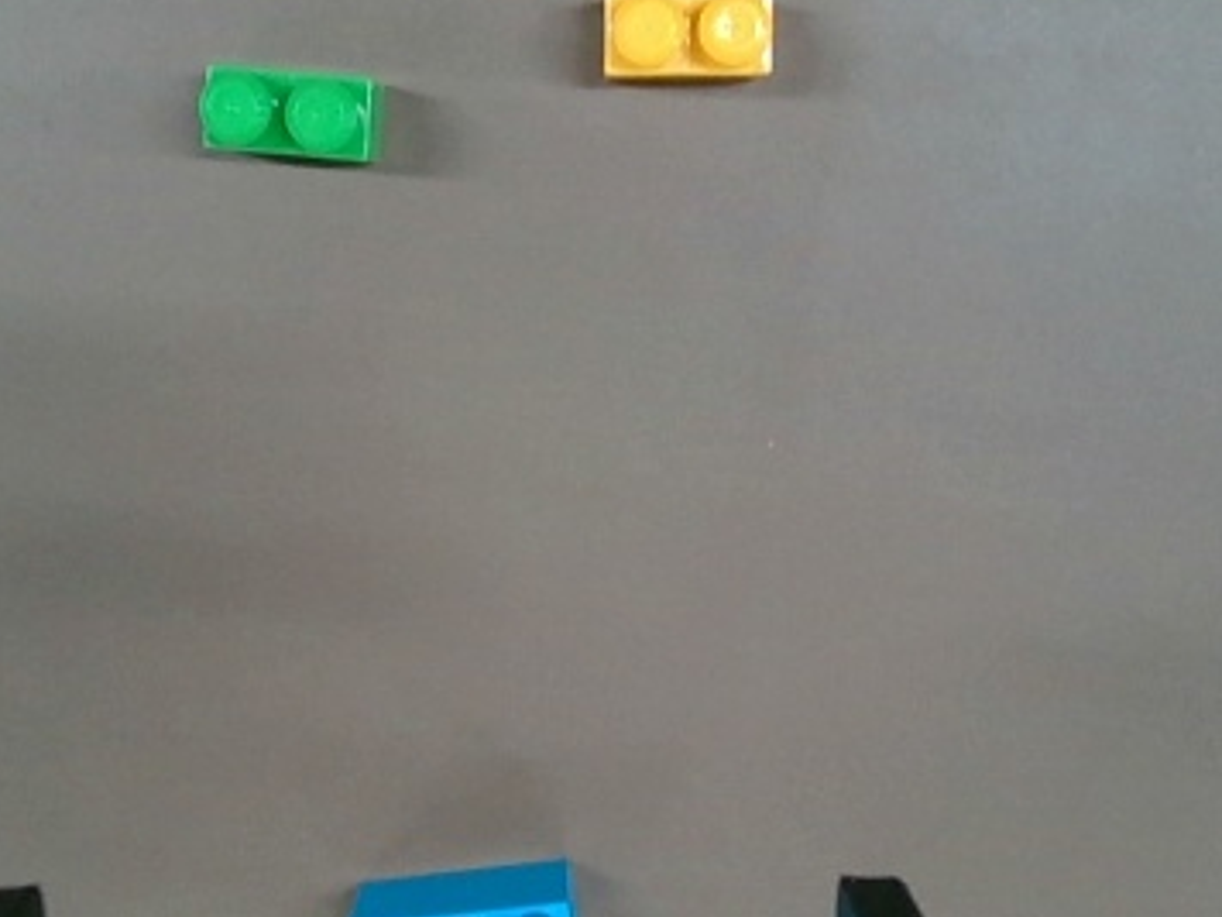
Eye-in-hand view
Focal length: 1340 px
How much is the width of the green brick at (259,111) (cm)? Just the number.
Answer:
3.2
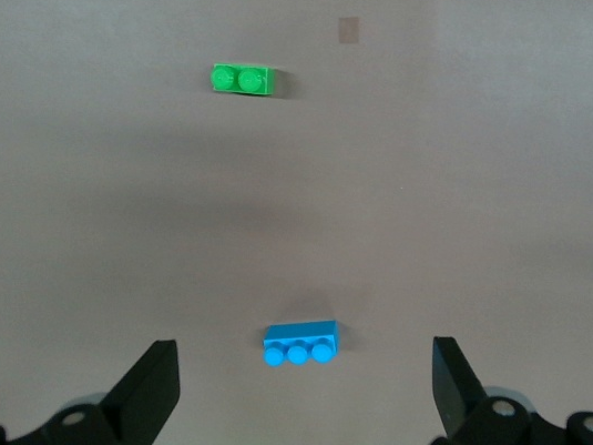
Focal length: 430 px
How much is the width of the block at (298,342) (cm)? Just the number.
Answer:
5.7
